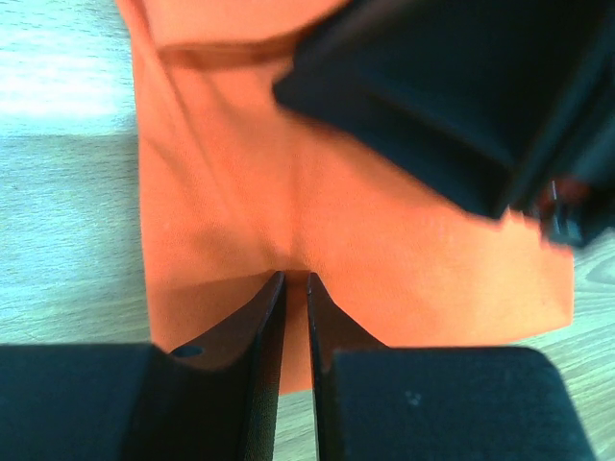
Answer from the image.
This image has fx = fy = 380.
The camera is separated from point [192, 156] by 12 cm.
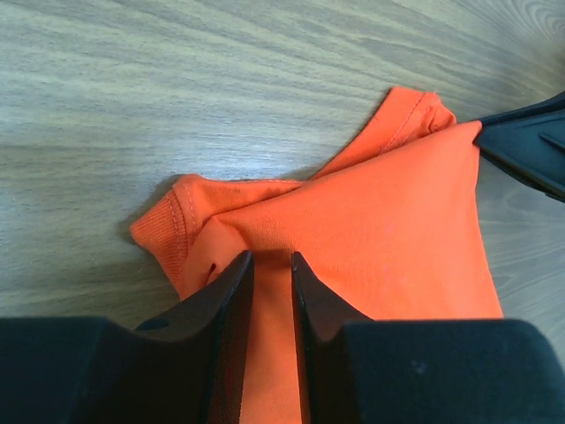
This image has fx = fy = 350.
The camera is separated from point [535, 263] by 36 cm.
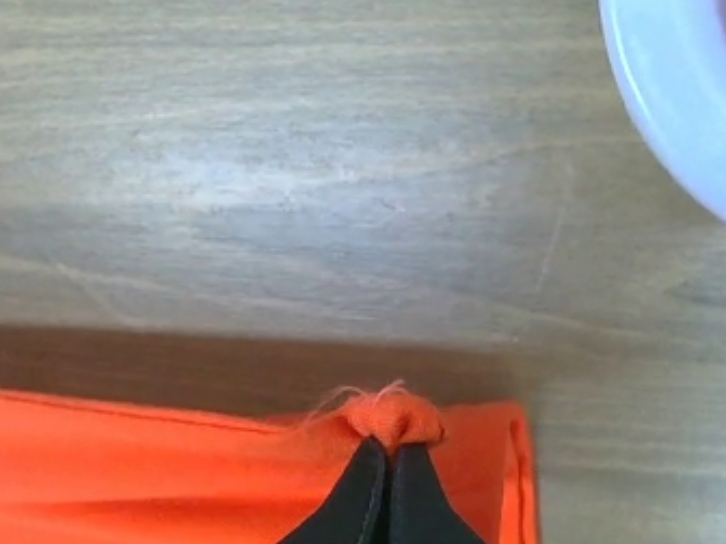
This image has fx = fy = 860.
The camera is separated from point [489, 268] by 22 cm.
